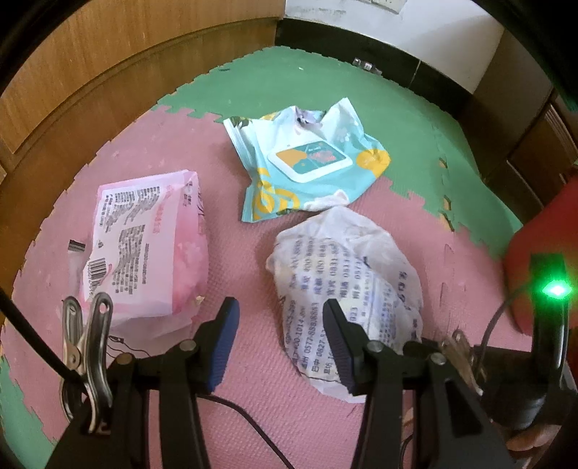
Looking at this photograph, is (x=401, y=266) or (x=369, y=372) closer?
(x=369, y=372)

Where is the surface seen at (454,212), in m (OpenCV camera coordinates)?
(0.277, -0.055, 0.267)

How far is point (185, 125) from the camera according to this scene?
0.287 m

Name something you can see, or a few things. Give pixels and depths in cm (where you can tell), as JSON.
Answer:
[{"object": "black cable", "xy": [258, 427]}, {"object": "green light", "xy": [556, 290]}, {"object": "crumpled white plastic bag", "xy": [347, 274], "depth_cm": 15.9}, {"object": "pink wipes pack", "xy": [152, 245], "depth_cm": 13.6}]

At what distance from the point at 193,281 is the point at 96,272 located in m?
0.083

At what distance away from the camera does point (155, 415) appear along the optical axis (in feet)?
0.435

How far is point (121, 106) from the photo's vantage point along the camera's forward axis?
0.826 ft

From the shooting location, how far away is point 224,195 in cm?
23.4

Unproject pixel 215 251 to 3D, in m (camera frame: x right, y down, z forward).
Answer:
(-0.061, 0.005, 0.206)

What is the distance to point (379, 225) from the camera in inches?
9.30

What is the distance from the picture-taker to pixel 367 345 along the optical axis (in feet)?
0.254

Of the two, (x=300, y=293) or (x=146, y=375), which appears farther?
(x=300, y=293)

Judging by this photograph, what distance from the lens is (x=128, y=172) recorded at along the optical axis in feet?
0.791

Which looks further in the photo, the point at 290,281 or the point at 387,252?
the point at 387,252

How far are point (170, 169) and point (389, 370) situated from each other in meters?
0.292

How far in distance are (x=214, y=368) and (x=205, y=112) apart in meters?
0.368

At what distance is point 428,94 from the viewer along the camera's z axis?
47.2cm

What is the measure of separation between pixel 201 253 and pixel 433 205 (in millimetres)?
312
